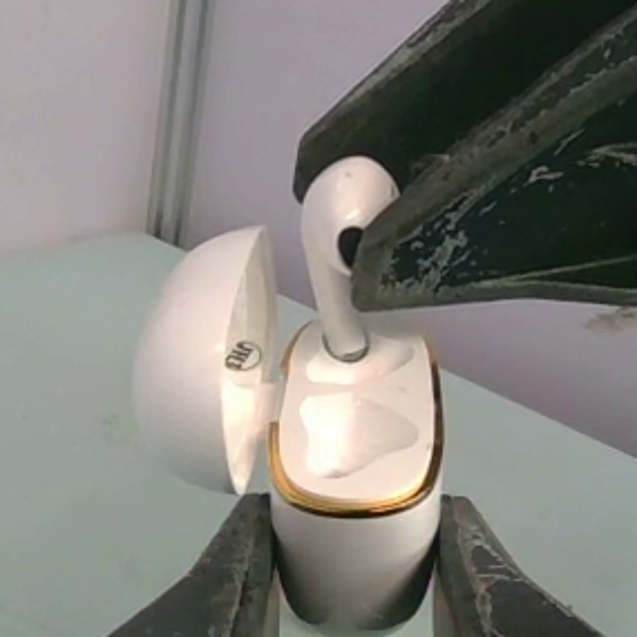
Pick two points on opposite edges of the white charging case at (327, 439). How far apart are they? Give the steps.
Actual span ≈ 5.1 cm
Opposite edges: (177, 269), (431, 558)
Span in the image = √((431 − 177)² + (558 − 269)²) = 385 px
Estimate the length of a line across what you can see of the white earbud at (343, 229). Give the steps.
Actual span ≈ 2.5 cm
Opposite edges: (324, 331), (357, 158)
Span in the image = √((357 − 324)² + (331 − 158)²) = 176 px
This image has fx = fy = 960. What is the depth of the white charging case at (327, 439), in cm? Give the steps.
Distance = focal length × actual span / span in the image = 960 × 5.1 / 385 = 12.7 cm
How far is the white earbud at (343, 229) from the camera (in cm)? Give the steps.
Distance = focal length × actual span / span in the image = 960 × 2.5 / 176 = 13.6 cm
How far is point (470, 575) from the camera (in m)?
0.110
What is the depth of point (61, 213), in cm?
88.8
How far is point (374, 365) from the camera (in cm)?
13.5
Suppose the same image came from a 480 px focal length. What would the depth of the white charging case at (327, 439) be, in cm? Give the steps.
Distance = focal length × actual span / span in the image = 480 × 5.1 / 385 = 6.4 cm
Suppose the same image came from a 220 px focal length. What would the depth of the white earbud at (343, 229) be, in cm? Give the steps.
Distance = focal length × actual span / span in the image = 220 × 2.5 / 176 = 3.1 cm
